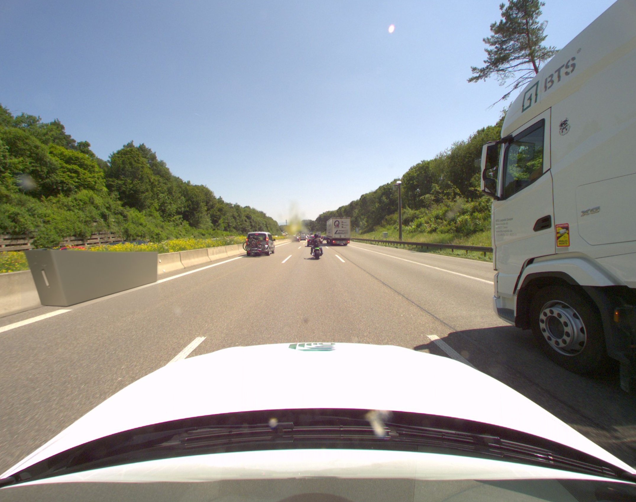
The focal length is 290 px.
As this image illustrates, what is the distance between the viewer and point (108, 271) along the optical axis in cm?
858

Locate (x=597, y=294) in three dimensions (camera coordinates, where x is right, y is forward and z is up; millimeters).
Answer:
(2743, 2947, -415)

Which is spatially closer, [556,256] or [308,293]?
[556,256]

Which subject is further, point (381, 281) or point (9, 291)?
point (381, 281)

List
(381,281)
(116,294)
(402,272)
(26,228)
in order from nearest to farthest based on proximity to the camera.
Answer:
(116,294) → (381,281) → (402,272) → (26,228)

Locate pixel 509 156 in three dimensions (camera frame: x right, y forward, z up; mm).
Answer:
(2501, 3783, 1233)

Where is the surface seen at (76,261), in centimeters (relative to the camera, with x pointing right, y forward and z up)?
(-730, 842, -32)

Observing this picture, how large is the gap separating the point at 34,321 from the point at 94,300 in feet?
6.05

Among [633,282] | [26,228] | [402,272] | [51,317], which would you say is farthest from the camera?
[26,228]

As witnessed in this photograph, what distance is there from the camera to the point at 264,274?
1138cm

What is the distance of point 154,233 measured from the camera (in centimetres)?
5124

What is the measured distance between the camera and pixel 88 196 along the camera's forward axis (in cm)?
3831

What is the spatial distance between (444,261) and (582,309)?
13.9 m

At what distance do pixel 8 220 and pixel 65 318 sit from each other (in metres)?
33.1

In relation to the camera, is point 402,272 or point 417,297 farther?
point 402,272

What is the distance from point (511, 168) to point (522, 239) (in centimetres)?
96

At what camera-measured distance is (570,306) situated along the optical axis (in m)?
3.31

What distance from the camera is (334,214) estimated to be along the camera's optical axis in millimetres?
39246

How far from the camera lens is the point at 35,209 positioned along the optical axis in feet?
97.4

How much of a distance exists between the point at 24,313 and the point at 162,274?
5.57m

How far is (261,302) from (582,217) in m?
5.58

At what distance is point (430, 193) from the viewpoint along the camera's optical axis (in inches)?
1489

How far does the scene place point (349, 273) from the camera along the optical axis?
37.3ft
